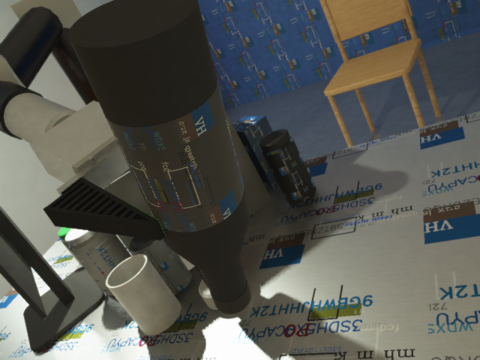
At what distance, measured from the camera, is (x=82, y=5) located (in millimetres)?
4054

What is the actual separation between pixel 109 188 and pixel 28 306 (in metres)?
0.452

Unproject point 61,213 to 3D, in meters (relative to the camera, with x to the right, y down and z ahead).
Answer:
(-0.112, 0.021, 0.276)

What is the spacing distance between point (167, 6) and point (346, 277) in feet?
1.735

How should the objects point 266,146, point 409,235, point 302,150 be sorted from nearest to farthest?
point 409,235 < point 266,146 < point 302,150

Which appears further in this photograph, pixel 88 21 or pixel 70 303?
pixel 70 303

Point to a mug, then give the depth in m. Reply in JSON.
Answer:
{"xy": [144, 295], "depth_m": 0.707}

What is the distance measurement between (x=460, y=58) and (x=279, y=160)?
2.694m

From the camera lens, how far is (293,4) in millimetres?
3711

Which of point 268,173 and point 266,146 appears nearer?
point 266,146

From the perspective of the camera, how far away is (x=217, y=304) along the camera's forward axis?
338mm

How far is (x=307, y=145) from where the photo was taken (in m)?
2.958

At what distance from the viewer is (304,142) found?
3023 millimetres

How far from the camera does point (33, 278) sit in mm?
837

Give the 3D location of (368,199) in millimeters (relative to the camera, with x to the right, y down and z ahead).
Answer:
(228, 35, 779)

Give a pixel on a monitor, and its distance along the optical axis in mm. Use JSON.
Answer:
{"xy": [23, 281], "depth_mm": 725}

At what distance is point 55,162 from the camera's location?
31.3 cm

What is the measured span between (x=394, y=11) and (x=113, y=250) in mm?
1994

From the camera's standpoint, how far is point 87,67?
0.192 m
